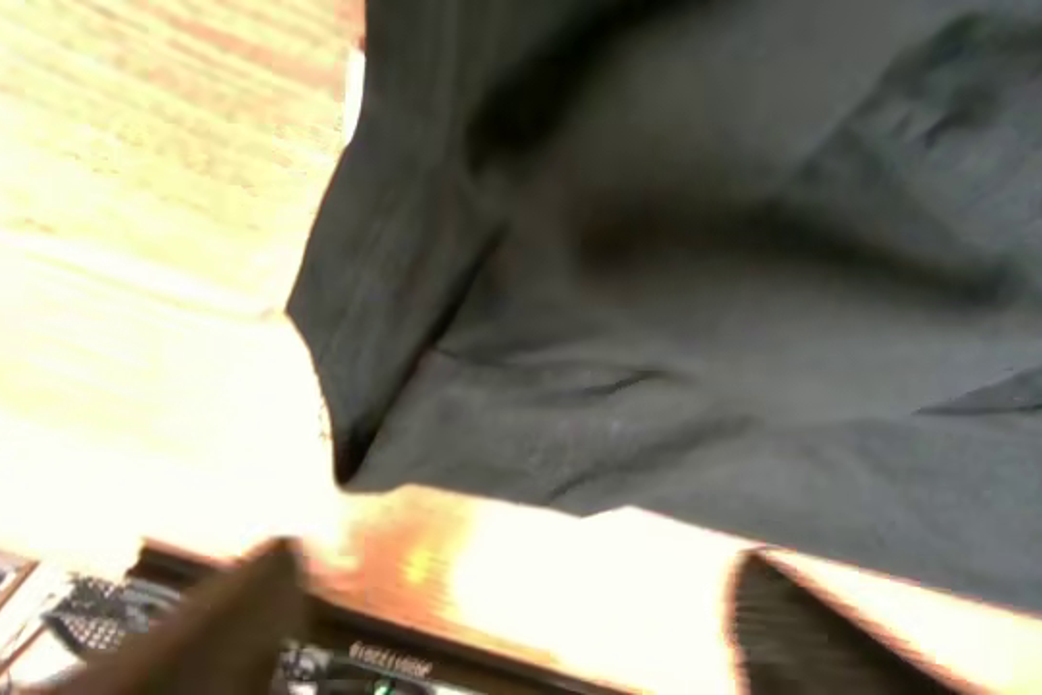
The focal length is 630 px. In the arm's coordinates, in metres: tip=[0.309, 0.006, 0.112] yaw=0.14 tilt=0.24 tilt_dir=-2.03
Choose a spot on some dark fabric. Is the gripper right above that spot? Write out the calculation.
Dark fabric: at (718, 282)
Where the gripper would land: (576, 220)
Offset right in the picture ≈ 0.046 m
Offset up in the picture ≈ -0.018 m
Picture right, in the arm's axes = (cos(yaw), sin(yaw)) = (cos(0.14), sin(0.14)) = (0.990, 0.140)
Picture up, in the arm's axes = (-sin(yaw), cos(yaw)) = (-0.140, 0.990)
Move = offset right * picture right + offset up * picture up = 0.046 * (0.990, 0.140) + (-0.018) * (-0.140, 0.990) = (0.048, -0.011) m
Goal = tip + move = (0.309, 0.006) + (0.048, -0.011) = (0.357, -0.005) m
Distance to move = sqrt(0.048^2 + (-0.011)^2) = 0.049 m
Lined up (within 0.02 m)? 0.049 >= 0.02, so no
